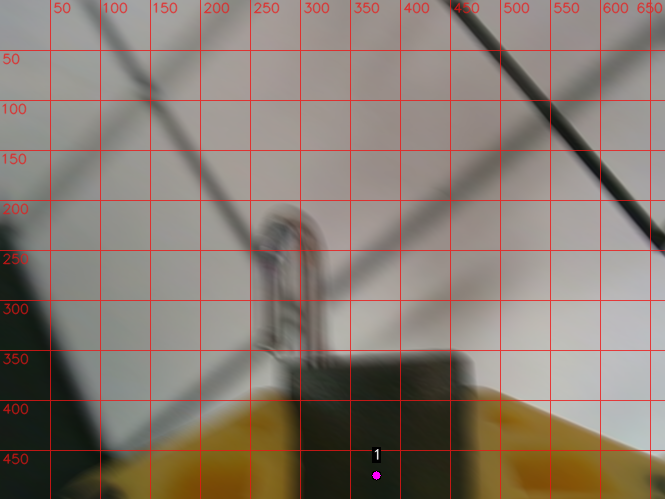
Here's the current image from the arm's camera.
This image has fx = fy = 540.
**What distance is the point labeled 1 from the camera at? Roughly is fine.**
8 cm

